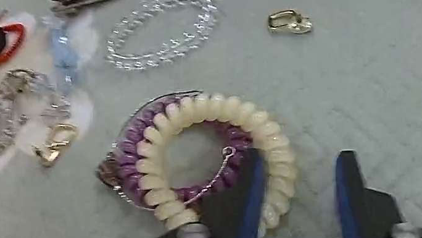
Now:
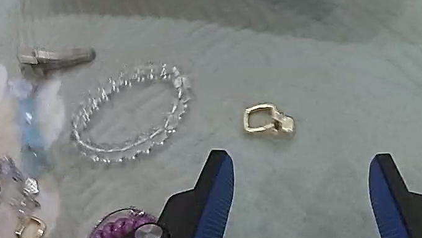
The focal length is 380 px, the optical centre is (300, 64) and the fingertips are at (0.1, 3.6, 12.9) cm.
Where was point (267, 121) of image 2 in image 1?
[288, 22]
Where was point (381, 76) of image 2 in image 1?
out of view
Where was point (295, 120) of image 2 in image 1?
[312, 21]
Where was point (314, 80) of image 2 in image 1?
out of view
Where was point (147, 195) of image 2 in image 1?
[184, 84]
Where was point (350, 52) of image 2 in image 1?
out of view
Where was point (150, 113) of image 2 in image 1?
[183, 28]
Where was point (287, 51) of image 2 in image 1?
out of view
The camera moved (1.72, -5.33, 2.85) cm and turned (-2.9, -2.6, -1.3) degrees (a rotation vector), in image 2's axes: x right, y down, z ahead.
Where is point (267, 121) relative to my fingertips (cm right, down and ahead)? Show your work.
Same point in image 1: (288, 22)
Lens distortion: small
Corrected for the turn = (288, 22) rotated by (2.9, 2.6, 1.3) degrees = (306, 2)
Disparity in y = 2 - 121 = -119 px
Pixels from centre = 2 - 64 = -62 px
Depth = (focal length * move down - pixels from centre * move ahead) / disparity = (380 * (-5.33) - (-62) * 2.85) / (-119) = (-2025.4 - (-176.7)) / (-119) = -1848.7 / (-119) = 15.5 cm
Right of the camera = (x - centre x) * depth / focal length = (267 - 300) * 15.5 / 380 = -1.3 cm
Down from the camera = (y - centre y) * depth / focal length = (121 - 64) * 15.5 / 380 = 2.3 cm
From the fingertips = (right, down, depth) - fingertips = (-1.3, 2.3, 15.5) - (0.1, 3.6, 12.9) = (-1.4, -1.3, 2.6) cm
Is that point where the fingertips would close? no
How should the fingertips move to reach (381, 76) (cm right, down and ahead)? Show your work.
Same point in image 1: out of view, so can't triangulate
Depth by eye ≈ 17.0 cm
Right of the camera = (x - centre x) * depth / focal length = (381 - 300) * 17.0 / 380 = 3.6 cm
Down from the camera = (y - centre y) * depth / focal length = (76 - 64) * 17.0 / 380 = 0.5 cm
From the fingertips = (right, down, depth) - fingertips = (3.6, 0.5, 17.0) - (0.1, 3.6, 12.9) = (3.5, -3.1, 4.1) cm
Is that point where the fingertips would close? no
